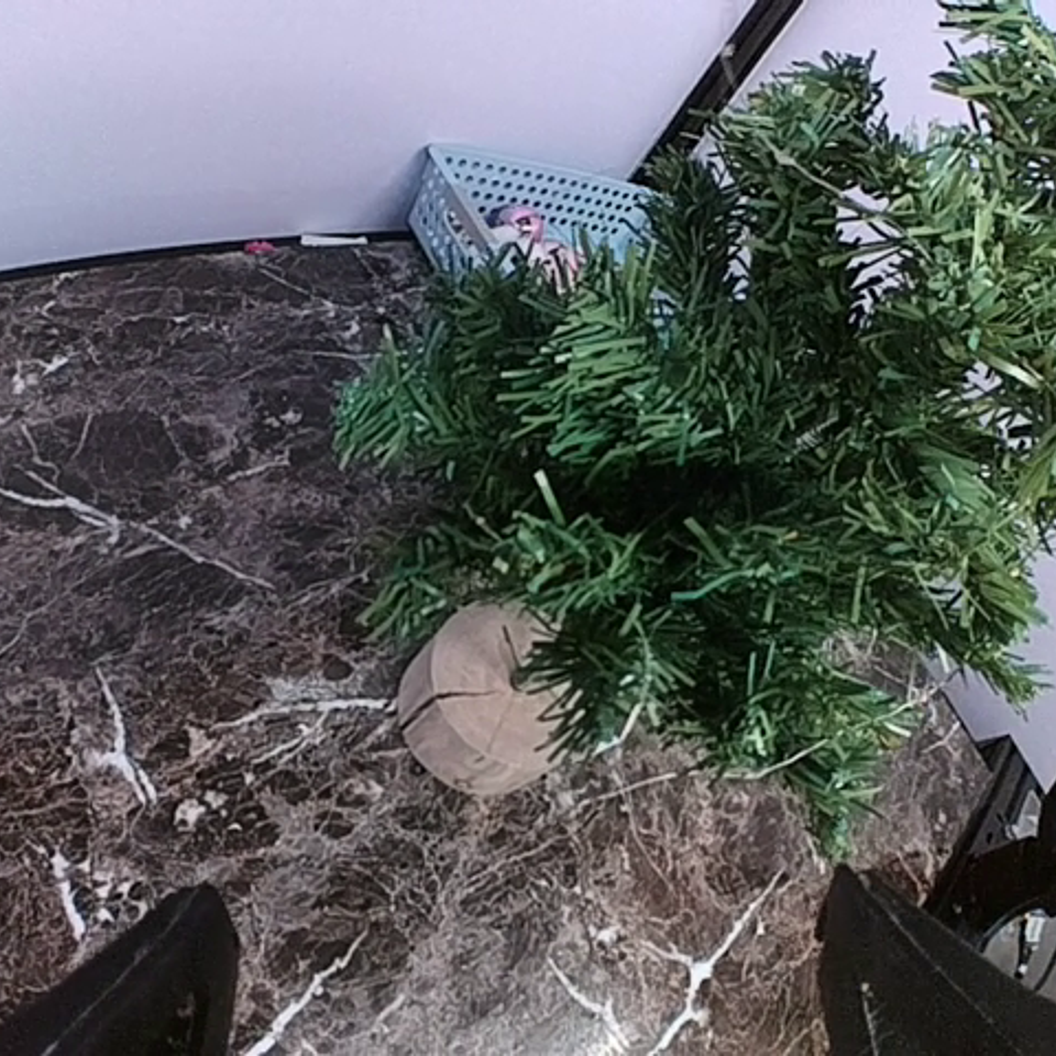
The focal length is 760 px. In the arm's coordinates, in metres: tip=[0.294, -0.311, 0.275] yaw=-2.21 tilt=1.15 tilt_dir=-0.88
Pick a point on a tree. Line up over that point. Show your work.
Tree: pixel (797, 427)
Going straight down, the gripper lands at: (249, 991)
Error right in the image ≈ 0.068 m
Error up in the image ≈ 0.114 m
Image right, in the arm's axes = (cos(yaw), sin(yaw)) = (cos(-2.21), sin(-2.21)) = (-0.597, -0.803)
Image up, in the arm's axes = (-sin(yaw), cos(yaw)) = (0.803, -0.597)
Move = error right * image right + error up * image up = 0.068 * (-0.597, -0.803) + 0.114 * (0.803, -0.597) = (0.051, -0.123) m
Goal = tip + move = (0.294, -0.311) + (0.051, -0.123) = (0.345, -0.434) m
Length of the move = sqrt(0.051^2 + (-0.123)^2) = 0.133 m
Lined up to begin with (within 0.02 m)? 0.133 >= 0.02, so no
